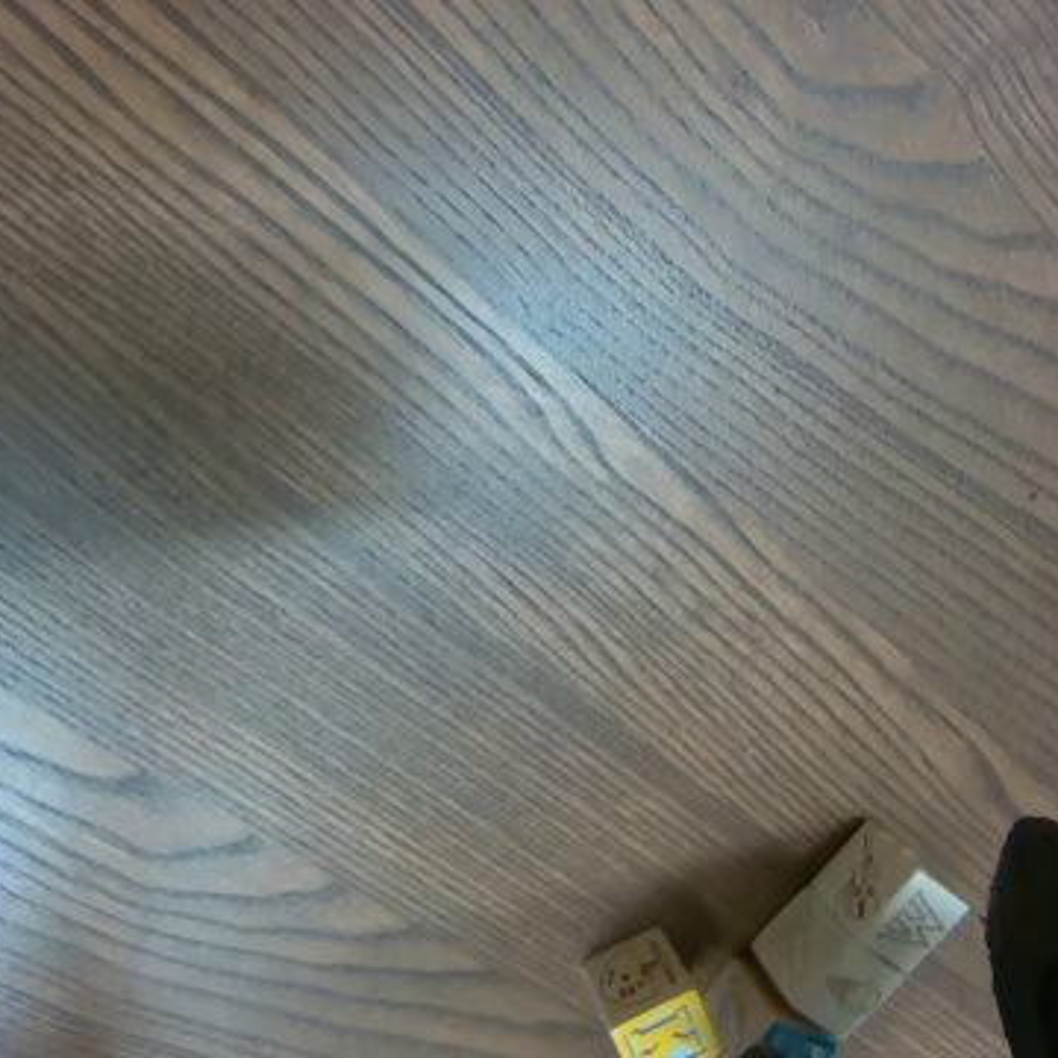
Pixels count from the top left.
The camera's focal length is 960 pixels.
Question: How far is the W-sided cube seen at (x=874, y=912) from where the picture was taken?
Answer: 301 millimeters

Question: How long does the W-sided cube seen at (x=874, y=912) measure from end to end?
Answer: 60 millimeters

